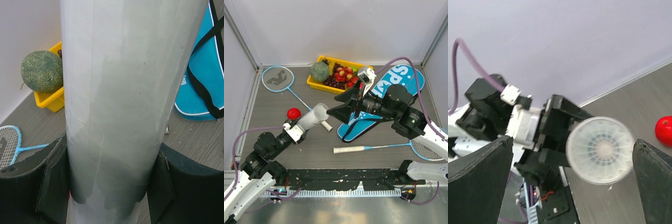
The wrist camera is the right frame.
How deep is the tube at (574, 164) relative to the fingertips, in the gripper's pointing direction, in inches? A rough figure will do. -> 1 in.
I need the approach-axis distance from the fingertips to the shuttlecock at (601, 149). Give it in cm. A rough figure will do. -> 5 cm.
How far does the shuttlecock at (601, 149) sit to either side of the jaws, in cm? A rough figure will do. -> 3 cm to the right.
